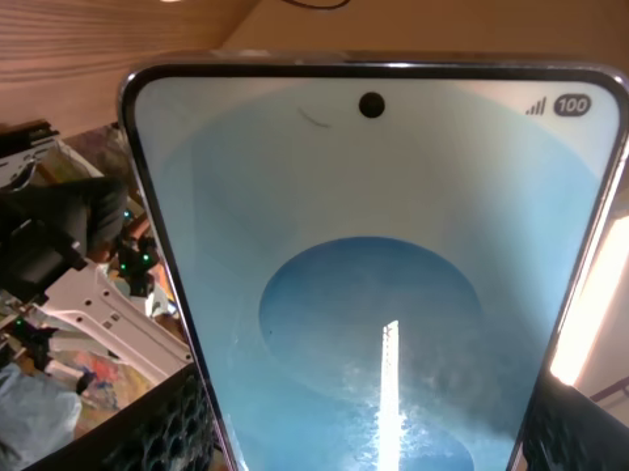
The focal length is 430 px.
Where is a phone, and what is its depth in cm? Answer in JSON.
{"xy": [379, 191], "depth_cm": 6.7}
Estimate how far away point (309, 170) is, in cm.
6.5
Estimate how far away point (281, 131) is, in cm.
6.2
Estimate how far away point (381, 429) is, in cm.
9.3
